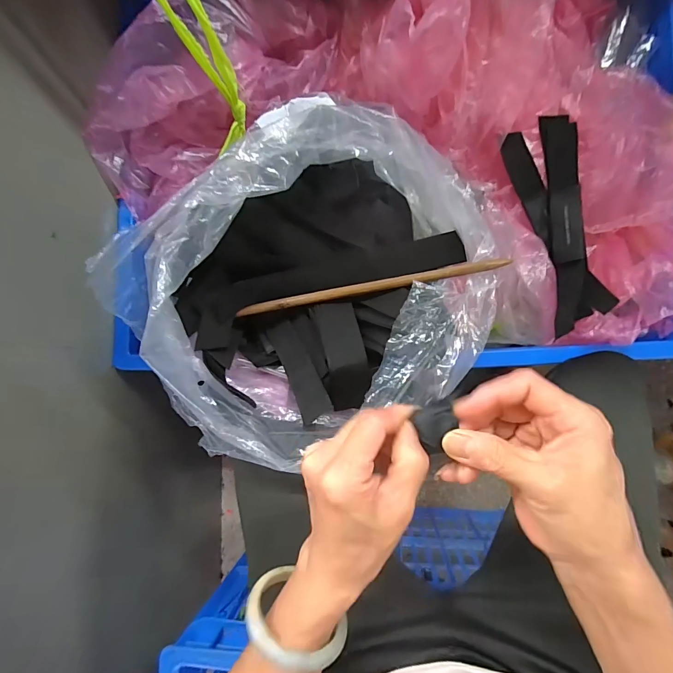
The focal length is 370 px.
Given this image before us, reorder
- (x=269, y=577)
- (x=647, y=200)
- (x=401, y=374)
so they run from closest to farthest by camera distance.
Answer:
(x=269, y=577) → (x=401, y=374) → (x=647, y=200)

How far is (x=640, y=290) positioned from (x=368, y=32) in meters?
0.51

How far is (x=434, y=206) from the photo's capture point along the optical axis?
431 mm

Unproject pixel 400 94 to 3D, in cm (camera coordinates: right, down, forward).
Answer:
(9.3, -34.9, 52.9)

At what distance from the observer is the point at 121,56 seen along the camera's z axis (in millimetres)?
485

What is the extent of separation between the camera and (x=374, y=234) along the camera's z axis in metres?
0.47

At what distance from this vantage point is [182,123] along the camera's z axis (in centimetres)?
54.6

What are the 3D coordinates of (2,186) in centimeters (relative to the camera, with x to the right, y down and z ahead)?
(-37.1, -16.6, 40.8)

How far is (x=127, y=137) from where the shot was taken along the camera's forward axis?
538mm

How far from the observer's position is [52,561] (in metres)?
0.44

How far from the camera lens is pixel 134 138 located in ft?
1.79

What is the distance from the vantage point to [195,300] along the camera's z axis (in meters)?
0.45

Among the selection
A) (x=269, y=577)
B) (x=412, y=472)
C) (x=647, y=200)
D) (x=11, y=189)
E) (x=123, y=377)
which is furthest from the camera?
(x=123, y=377)

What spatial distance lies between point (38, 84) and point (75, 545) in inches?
22.45

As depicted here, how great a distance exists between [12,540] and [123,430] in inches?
7.93

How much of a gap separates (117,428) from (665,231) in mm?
823

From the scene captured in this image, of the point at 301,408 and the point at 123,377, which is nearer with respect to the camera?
the point at 301,408

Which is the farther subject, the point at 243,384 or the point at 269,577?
the point at 243,384

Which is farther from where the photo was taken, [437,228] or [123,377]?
[123,377]

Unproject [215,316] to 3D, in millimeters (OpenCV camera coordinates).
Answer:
(-151, -24, 457)

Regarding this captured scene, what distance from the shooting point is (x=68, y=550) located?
0.46m

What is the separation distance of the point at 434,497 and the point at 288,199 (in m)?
0.78

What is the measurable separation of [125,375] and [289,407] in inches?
11.94
